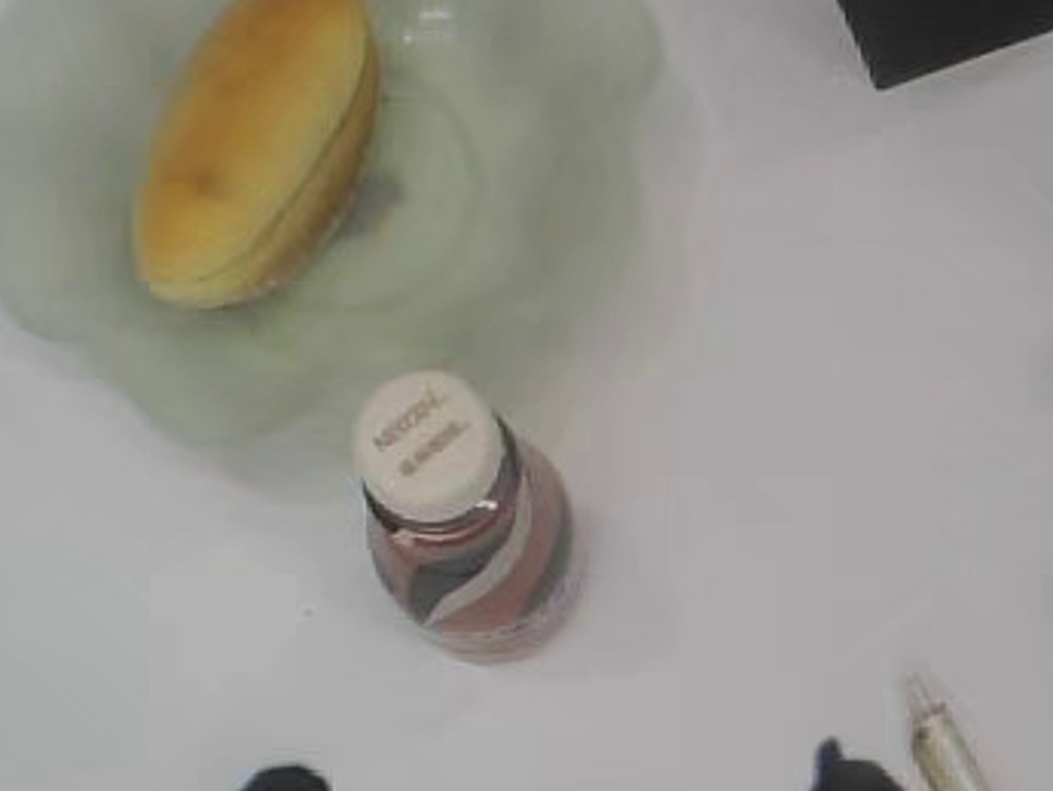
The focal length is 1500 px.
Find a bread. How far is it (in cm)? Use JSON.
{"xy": [267, 126], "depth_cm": 45.8}
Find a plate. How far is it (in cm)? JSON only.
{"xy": [468, 258], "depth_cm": 51.1}
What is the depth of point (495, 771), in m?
0.469
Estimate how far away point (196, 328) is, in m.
0.487
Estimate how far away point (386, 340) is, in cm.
49.8
